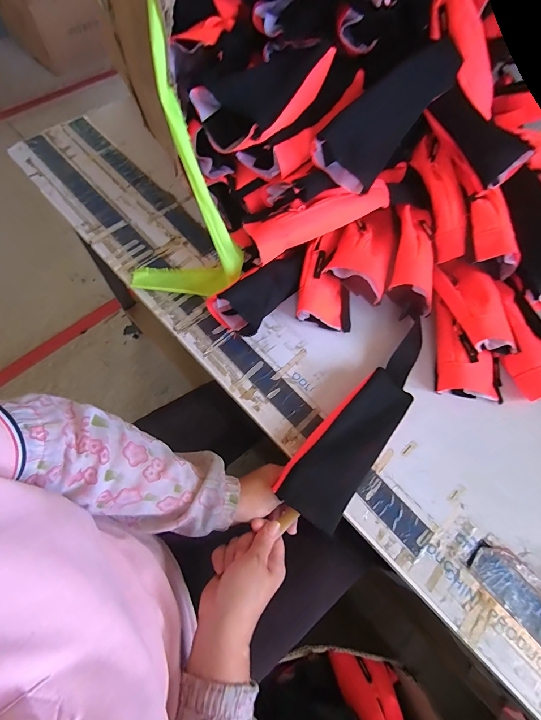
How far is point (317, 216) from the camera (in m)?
0.470
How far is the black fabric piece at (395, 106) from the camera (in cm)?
42.8
